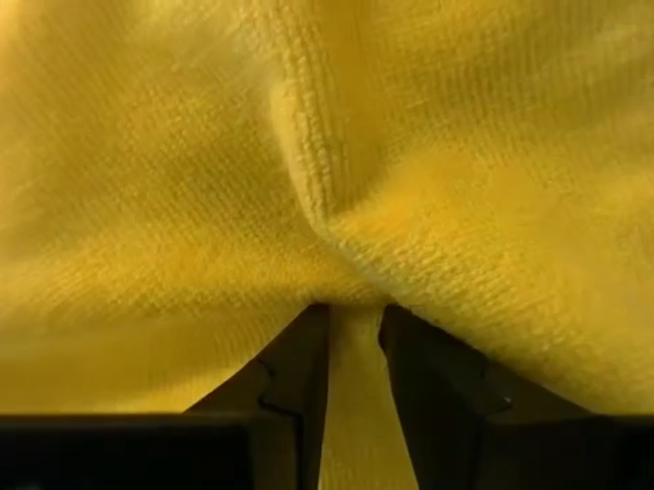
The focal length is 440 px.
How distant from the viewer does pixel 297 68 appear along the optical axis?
0.082 m

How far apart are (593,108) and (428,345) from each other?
0.185 feet

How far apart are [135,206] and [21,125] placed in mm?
29

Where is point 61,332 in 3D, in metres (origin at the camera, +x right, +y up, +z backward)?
(-0.061, -0.020, -0.101)

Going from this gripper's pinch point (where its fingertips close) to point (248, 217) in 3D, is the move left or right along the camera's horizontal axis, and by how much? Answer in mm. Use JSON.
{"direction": "left", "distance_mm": 27}

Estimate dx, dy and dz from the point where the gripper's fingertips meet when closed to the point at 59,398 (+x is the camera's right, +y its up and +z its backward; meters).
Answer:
(-0.077, -0.019, 0.000)

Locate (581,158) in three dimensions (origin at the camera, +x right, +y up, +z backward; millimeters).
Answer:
(51, 17, -88)

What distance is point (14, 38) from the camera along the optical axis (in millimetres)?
90

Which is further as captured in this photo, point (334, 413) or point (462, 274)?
point (334, 413)

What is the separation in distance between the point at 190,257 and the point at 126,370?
0.034m

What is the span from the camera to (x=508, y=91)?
0.283ft

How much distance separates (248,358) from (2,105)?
7.7 centimetres

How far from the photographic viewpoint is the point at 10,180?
3.74 inches

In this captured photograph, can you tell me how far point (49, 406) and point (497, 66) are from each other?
131mm

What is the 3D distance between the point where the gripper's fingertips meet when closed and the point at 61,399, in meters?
0.079

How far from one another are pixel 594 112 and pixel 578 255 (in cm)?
2.8

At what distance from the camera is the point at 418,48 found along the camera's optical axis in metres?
0.085

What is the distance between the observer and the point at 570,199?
0.088 metres

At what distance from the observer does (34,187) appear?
95mm

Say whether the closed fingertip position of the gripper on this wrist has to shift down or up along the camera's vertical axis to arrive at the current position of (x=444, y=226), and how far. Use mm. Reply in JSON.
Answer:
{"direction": "up", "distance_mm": 24}

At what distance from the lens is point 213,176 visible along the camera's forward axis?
9.4 cm

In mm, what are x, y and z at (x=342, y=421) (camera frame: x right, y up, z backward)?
(4, -41, -101)

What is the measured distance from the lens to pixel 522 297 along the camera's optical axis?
0.080m
